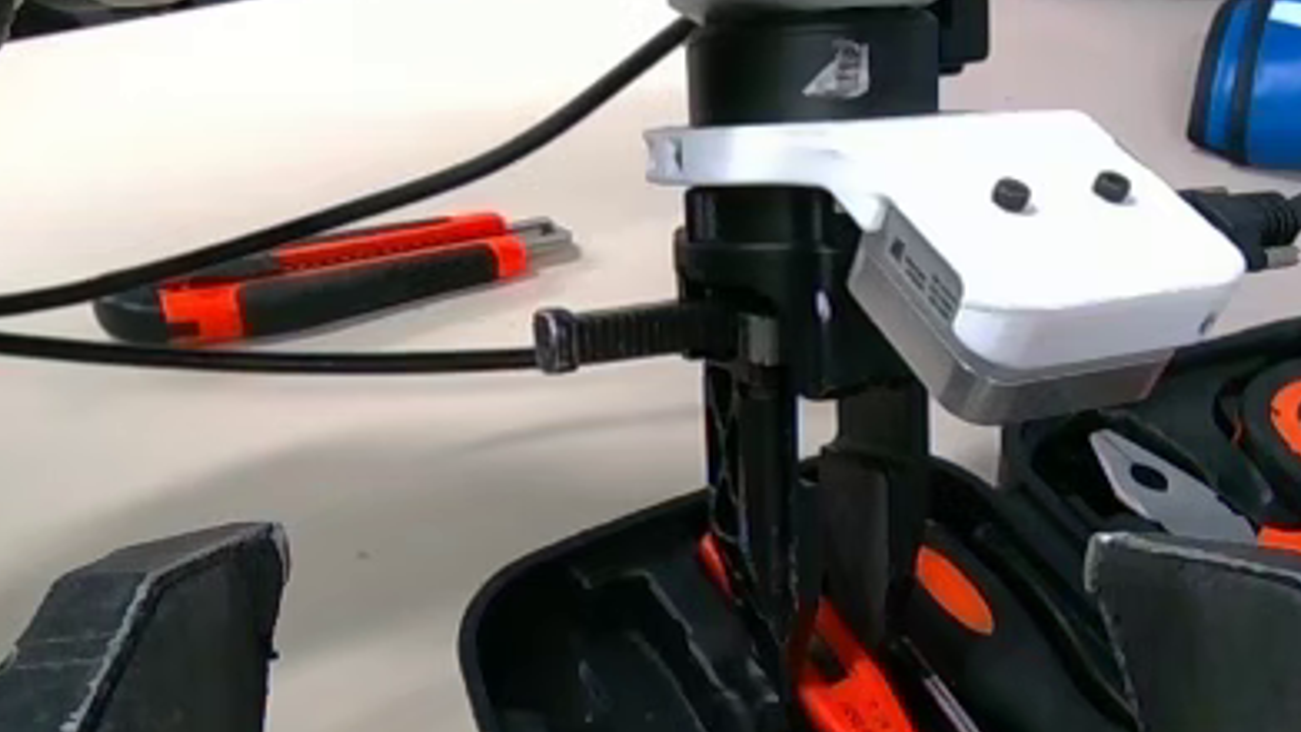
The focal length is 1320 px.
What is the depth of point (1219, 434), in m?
0.34
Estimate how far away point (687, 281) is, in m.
0.26
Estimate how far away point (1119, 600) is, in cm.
9.8
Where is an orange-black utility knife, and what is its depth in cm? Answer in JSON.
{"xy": [334, 267], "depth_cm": 41.8}
